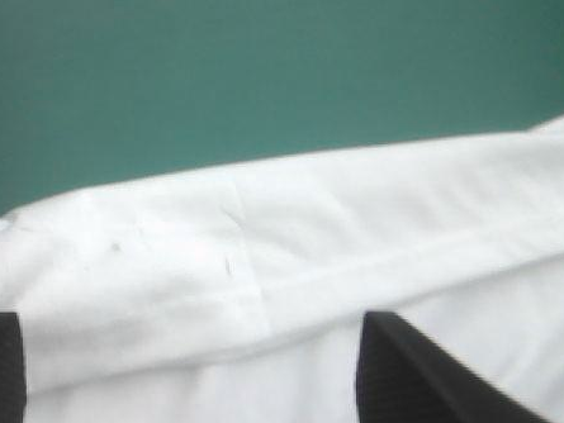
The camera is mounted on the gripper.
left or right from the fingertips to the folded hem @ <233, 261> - Right
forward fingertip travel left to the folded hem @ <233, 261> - 13.5 cm
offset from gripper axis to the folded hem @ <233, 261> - 1.8 cm to the right, 5.0 cm down
